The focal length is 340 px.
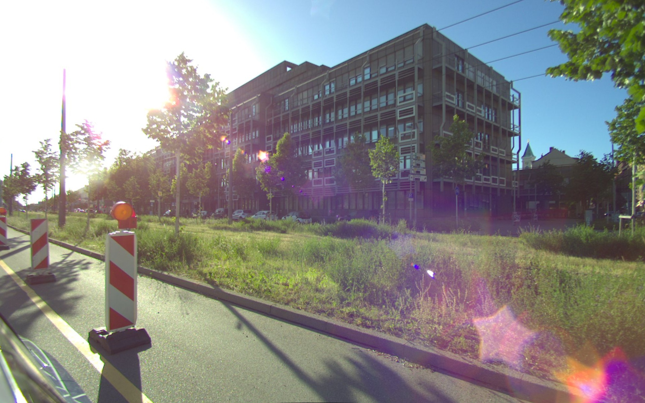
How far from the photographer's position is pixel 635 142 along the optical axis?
11759 mm

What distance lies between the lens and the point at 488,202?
4559 cm

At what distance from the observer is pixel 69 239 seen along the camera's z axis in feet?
47.7

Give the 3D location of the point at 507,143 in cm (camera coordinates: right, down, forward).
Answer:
(2645, -768, 4676)

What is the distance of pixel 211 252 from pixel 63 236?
11.6m

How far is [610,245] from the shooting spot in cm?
1006

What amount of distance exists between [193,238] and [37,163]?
2312 centimetres

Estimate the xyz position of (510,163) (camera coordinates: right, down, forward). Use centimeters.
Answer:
(2902, -546, 5033)

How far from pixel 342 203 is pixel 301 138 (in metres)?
11.6

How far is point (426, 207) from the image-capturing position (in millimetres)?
35897

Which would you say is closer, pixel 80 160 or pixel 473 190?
pixel 80 160

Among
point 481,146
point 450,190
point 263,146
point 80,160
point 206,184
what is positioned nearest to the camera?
point 80,160

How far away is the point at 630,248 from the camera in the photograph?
988 cm

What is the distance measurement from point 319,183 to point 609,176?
31.9m

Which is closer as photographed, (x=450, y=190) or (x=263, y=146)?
(x=450, y=190)

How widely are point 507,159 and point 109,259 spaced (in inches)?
1993

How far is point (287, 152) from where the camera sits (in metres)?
39.6

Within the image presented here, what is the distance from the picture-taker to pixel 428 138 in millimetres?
36230

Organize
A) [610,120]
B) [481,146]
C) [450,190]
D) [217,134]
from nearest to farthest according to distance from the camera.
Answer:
1. [217,134]
2. [610,120]
3. [450,190]
4. [481,146]

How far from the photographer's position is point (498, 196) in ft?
148

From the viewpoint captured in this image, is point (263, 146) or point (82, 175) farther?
point (263, 146)

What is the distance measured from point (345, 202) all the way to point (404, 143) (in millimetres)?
12109

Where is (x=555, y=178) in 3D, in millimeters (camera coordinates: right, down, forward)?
(33838, -3032, 47754)
